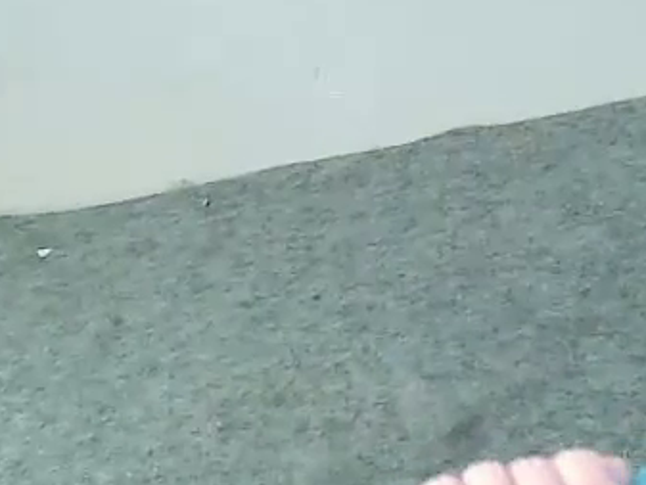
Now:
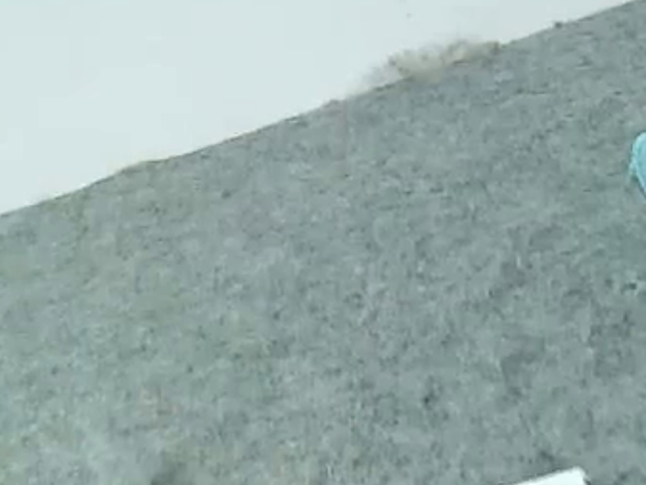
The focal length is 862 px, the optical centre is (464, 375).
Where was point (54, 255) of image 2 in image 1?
[379, 202]
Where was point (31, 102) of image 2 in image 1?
[387, 57]
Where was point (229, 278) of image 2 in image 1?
[541, 250]
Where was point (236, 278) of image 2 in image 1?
[548, 252]
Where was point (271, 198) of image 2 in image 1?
[591, 178]
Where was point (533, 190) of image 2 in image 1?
out of view
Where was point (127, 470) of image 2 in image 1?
[428, 412]
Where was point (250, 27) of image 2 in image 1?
[603, 8]
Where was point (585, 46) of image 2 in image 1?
out of view
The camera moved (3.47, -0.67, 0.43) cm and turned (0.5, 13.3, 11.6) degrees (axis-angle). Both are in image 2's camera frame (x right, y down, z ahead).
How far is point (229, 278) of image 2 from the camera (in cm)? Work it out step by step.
Same point in image 1: (541, 250)
Lens distortion: small
Without the rotation = (541, 250) rotated by (-0.5, -13.3, -11.6) degrees = (315, 264)
Disparity in x = 315 - 229 = 86 px
Pixels from centre = 315 - 464 = -149 px
Depth = (focal length · move right - pixels from centre · move ahead) / disparity = (862 · 3.47 - (-149) · 0.43) / 86 = (2991.14 - (-64.07)) / 86 = 3055.21 / 86 = 35.5 cm
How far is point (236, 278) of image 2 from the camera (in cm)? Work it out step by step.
Same point in image 1: (548, 252)
Lens distortion: small
Without the rotation = (548, 252) rotated by (-0.5, -13.3, -11.6) degrees = (322, 265)
Disparity in x = 322 - 236 = 86 px
Pixels from centre = 322 - 464 = -142 px
Depth = (focal length · move right - pixels from centre · move ahead) / disparity = (862 · 3.47 - (-142) · 0.43) / 86 = (2991.14 - (-61.06)) / 86 = 3052.2 / 86 = 35.5 cm
